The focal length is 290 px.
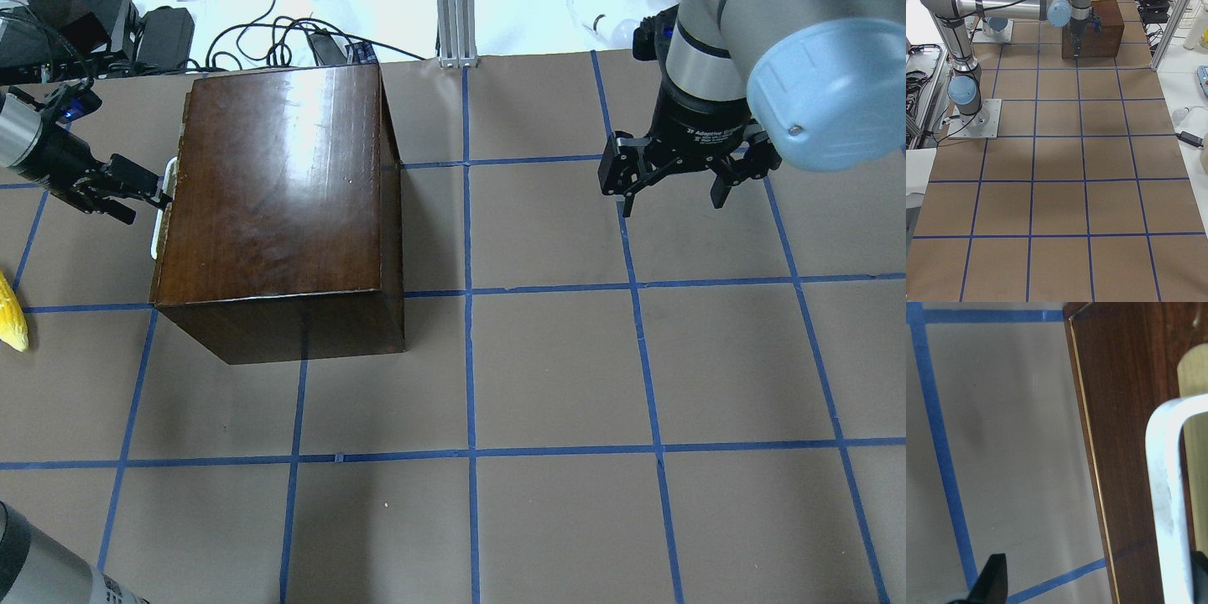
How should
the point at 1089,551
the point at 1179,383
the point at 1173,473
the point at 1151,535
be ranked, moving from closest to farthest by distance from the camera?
1. the point at 1173,473
2. the point at 1179,383
3. the point at 1151,535
4. the point at 1089,551

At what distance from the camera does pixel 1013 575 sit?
0.260 m

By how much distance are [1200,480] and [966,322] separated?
0.203 meters

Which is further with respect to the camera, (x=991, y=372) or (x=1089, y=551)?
(x=1089, y=551)

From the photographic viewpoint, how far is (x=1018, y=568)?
0.856 ft

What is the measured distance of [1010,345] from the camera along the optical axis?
245mm

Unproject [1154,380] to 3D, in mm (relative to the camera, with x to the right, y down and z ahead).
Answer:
(59, -44, 175)

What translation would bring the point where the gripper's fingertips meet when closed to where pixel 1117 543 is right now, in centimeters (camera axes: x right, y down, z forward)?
(3.5, 2.4, 10.4)

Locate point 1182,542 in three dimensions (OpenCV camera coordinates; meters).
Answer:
(0.056, 0.040, 0.128)

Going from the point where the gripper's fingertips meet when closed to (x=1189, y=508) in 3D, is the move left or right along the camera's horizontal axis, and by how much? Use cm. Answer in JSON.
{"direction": "right", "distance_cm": 5.2}

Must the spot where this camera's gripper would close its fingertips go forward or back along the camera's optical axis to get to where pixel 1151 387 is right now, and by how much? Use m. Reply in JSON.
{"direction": "forward", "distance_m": 0.019}

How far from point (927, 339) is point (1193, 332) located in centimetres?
18.4

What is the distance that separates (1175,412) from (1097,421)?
0.125 meters

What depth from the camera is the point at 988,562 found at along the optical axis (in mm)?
137

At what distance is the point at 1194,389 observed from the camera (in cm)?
14.2

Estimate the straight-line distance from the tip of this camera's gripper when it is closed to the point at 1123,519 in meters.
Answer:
0.093

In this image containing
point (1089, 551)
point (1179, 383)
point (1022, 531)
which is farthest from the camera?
point (1089, 551)

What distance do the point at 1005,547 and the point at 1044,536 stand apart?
3.6cm

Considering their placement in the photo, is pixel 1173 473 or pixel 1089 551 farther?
pixel 1089 551

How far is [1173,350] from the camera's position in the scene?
0.511ft

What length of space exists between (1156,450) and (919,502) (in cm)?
18.2

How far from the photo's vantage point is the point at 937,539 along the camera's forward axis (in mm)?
233

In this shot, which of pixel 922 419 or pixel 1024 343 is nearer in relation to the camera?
pixel 922 419

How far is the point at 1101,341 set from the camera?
21.6cm

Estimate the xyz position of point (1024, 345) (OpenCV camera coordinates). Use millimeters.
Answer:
(-28, -91, 249)

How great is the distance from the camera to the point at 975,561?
0.807ft

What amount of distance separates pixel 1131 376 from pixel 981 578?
0.150 m
